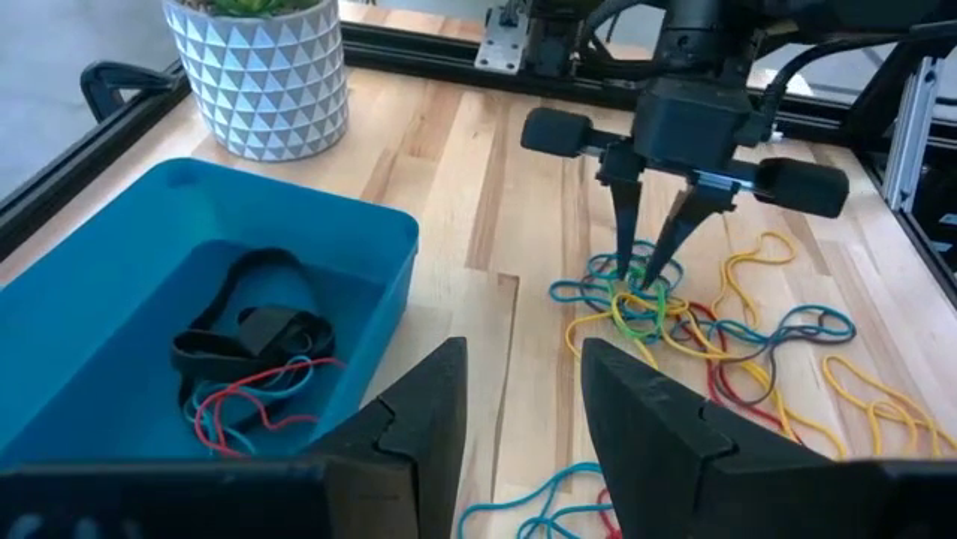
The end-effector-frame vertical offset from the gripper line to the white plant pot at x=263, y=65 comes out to 8.0 cm up.
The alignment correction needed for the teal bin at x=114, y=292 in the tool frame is 24.3 cm to the left and 5.8 cm down.
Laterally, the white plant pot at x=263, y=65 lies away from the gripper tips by 17.8 cm to the left.
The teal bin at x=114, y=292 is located 30.9 cm from the end effector's fingertips.
